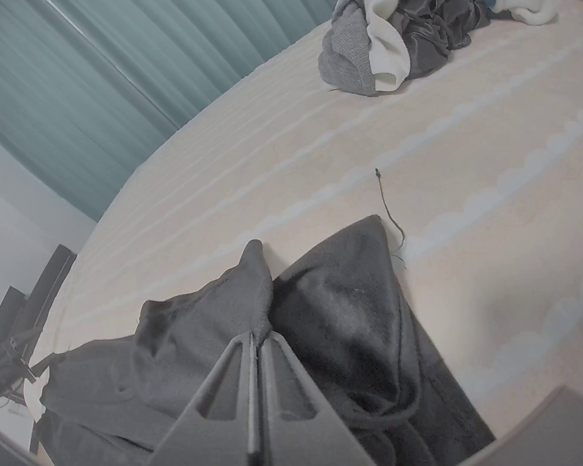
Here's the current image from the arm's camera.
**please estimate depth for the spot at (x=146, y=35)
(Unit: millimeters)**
882 millimeters

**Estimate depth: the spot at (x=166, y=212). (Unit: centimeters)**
35.8 centimeters

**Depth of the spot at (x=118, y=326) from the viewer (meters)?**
0.233 meters

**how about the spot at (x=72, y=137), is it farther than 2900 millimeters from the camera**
no

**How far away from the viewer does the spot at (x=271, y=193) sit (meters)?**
0.221 meters

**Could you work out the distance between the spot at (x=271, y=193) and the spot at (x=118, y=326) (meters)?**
0.276 meters

